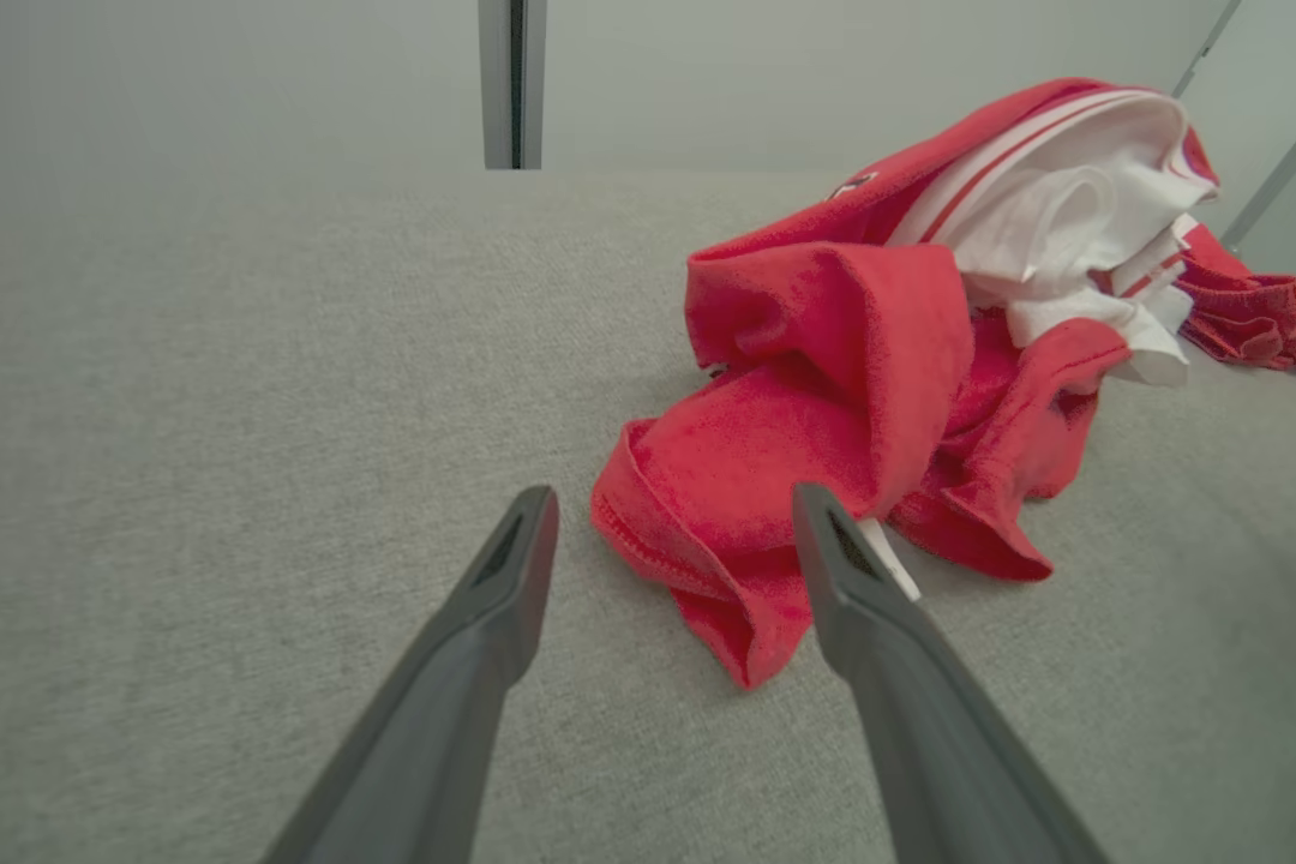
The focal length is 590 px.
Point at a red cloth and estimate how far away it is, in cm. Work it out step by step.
Position in the image: (1252, 325)
Endpoints: (1230, 362), (1277, 275)
Size in pixels = √((1277 − 1230)² + (362 − 275)²) = 99 px
True size ≈ 5.7 cm
Distance = focal length × true size ÷ size in pixels = 590 × 5.7 ÷ 99 = 34.0 cm
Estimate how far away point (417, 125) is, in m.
0.597
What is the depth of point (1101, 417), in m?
0.288
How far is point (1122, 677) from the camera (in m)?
0.192
